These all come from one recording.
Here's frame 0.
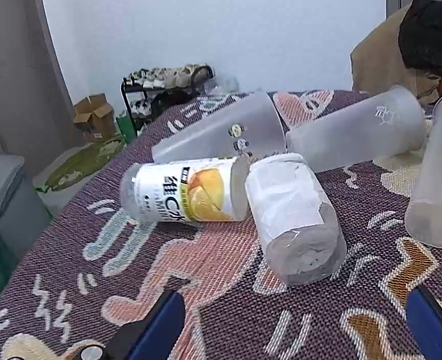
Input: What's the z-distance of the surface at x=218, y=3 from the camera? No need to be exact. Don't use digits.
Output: one hundred sixty centimetres
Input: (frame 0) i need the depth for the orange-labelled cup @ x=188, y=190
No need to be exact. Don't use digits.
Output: twenty-nine centimetres
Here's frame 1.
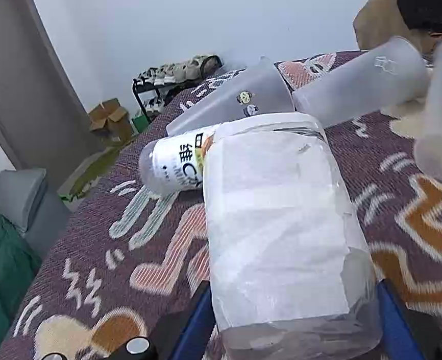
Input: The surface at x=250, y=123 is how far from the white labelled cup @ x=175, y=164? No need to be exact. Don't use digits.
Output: nineteen centimetres
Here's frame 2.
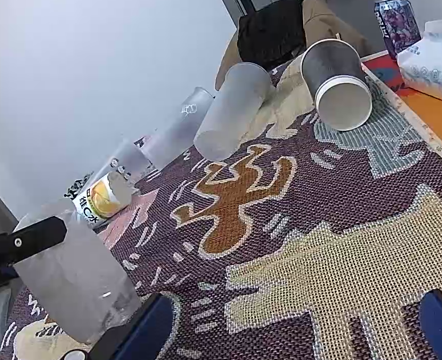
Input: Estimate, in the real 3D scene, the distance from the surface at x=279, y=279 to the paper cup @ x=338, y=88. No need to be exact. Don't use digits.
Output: twenty centimetres
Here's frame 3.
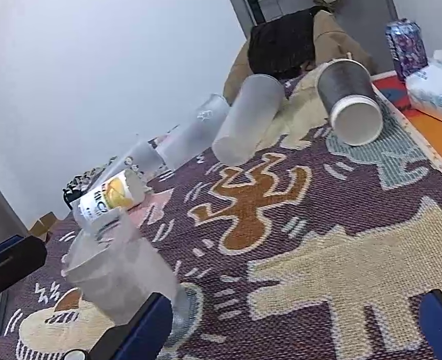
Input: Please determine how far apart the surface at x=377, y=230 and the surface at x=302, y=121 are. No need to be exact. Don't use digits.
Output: thirty-one centimetres
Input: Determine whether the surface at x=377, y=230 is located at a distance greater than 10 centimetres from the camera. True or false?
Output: true
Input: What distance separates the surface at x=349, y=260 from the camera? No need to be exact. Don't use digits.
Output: twenty-two centimetres
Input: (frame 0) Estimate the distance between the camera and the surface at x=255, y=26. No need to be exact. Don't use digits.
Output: one hundred fifty-nine centimetres
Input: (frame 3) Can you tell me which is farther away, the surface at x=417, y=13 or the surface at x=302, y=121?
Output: the surface at x=417, y=13
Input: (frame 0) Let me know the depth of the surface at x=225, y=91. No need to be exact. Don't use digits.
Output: one hundred eighty-four centimetres
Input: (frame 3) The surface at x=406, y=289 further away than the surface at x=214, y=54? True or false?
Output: false
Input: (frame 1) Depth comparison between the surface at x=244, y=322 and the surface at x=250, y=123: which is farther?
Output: the surface at x=250, y=123
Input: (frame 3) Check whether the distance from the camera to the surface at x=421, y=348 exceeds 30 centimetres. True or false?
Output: false
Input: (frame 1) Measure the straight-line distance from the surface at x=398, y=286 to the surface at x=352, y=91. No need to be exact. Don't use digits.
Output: twenty-three centimetres
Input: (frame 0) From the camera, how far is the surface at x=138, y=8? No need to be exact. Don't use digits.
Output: one hundred eighty-three centimetres
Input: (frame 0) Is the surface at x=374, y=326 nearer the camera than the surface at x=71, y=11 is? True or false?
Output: true
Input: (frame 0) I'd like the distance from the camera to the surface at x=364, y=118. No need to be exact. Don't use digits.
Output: thirty-one centimetres
